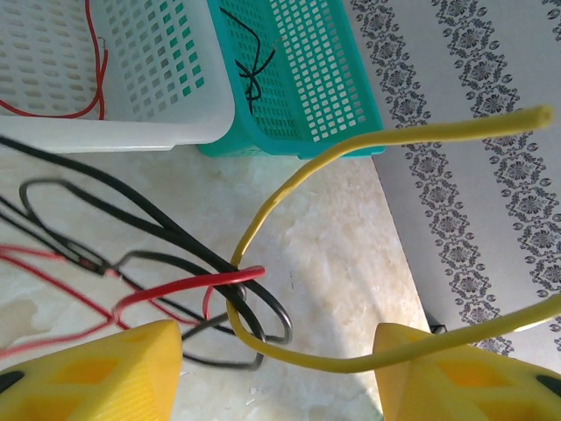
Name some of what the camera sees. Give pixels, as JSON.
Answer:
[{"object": "red cable", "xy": [218, 279]}, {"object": "yellow cable", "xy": [411, 137]}, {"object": "black cable", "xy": [129, 216]}]

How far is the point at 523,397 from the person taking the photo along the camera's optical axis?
58 mm

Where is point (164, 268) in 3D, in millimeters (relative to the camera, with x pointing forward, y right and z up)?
(297, -95, -48)

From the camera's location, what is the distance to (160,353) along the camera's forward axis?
0.260ft

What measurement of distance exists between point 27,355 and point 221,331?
15.1 cm

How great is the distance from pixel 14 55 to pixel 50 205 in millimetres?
113

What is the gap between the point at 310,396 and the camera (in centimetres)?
37.8

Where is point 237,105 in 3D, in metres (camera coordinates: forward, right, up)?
(0.261, -0.028, 0.081)

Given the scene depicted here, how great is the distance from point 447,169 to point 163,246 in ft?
1.793

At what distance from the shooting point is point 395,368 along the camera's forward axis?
7.8cm

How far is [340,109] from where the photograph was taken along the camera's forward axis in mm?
470

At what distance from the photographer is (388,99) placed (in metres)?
0.685

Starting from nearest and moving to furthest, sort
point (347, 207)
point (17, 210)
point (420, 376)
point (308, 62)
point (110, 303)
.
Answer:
point (420, 376), point (17, 210), point (110, 303), point (308, 62), point (347, 207)

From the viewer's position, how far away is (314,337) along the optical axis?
407 millimetres

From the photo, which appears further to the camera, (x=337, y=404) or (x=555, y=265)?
(x=555, y=265)

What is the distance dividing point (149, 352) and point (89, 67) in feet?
0.963

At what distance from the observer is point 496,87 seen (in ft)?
1.858

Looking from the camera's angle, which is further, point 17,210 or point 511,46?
point 511,46
